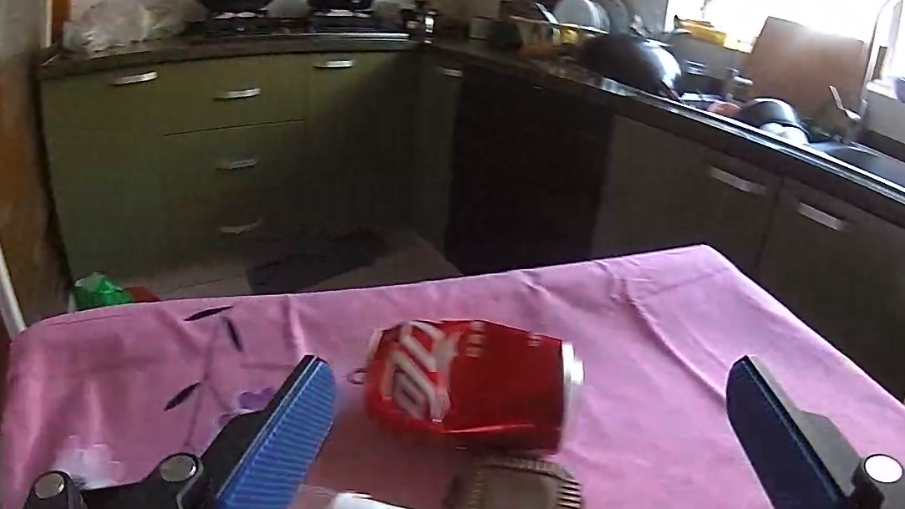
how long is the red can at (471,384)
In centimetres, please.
10.7 centimeters
